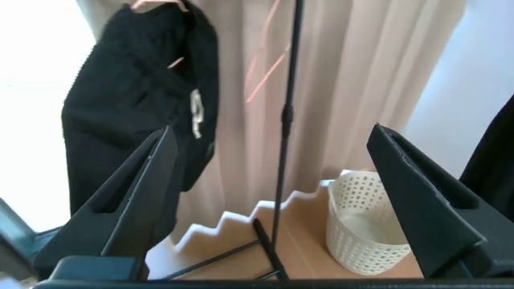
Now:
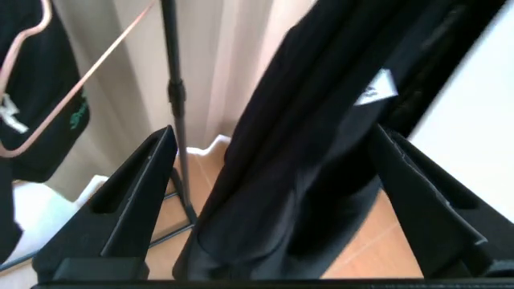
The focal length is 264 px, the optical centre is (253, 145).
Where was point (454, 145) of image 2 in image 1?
out of view
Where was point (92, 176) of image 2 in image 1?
[192, 223]
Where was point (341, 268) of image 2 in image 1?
out of view
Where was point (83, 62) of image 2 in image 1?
hidden
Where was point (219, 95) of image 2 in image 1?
[296, 149]
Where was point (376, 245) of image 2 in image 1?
out of view
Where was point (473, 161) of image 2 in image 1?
out of view
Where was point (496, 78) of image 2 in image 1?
out of view
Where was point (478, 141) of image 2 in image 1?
out of view
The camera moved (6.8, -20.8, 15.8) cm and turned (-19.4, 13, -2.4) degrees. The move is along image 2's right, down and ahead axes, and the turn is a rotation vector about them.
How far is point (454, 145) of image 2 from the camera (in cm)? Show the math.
Match in image 1: out of view, so can't triangulate
Depth ~ 104.8 cm
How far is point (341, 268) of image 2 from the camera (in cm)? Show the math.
Match in image 1: out of view, so can't triangulate
Depth ~ 121.5 cm
